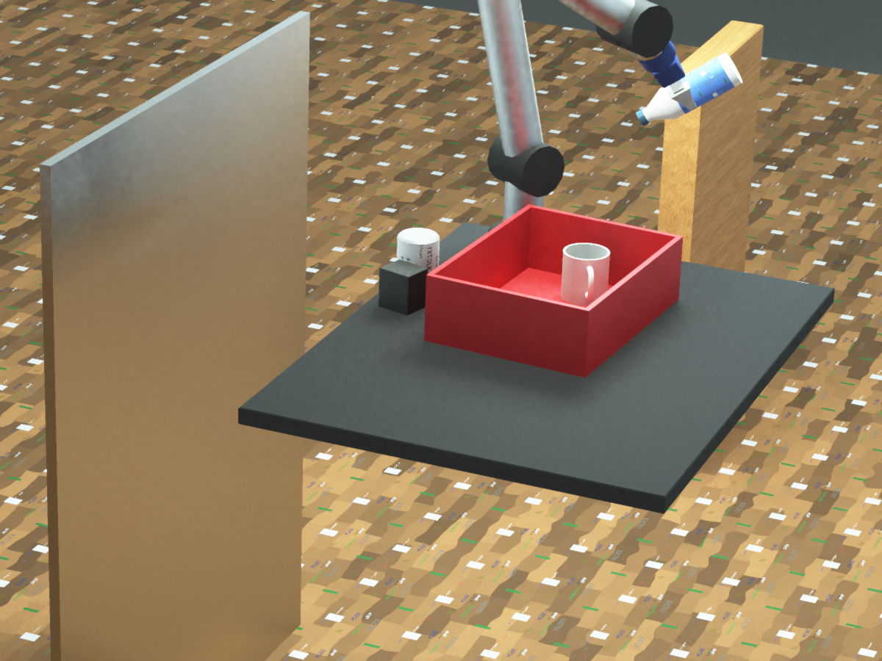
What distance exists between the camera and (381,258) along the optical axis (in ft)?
25.617

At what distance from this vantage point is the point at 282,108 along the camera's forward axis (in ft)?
17.601

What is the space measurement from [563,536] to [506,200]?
1.278 m

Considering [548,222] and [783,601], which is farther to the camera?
[783,601]

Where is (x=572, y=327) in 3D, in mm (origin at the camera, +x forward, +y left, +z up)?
(4742, -216, 4)

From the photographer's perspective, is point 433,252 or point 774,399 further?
point 774,399

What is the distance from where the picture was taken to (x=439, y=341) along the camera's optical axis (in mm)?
4871

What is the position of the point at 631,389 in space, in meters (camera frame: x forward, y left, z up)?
(4.725, -0.313, -0.097)

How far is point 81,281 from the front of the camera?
474.4cm

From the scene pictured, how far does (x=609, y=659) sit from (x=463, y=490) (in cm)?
81.3

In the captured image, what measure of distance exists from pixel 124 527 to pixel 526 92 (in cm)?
104.9

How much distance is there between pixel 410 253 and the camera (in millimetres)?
5017

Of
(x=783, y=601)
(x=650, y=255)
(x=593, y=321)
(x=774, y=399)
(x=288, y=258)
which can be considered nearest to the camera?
(x=593, y=321)

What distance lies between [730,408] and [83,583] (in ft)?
3.811

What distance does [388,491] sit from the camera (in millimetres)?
6491

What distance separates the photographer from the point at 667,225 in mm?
6343

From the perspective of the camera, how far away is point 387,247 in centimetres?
788.5

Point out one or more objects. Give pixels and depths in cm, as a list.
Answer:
- box [402, 287]: 497.0 cm
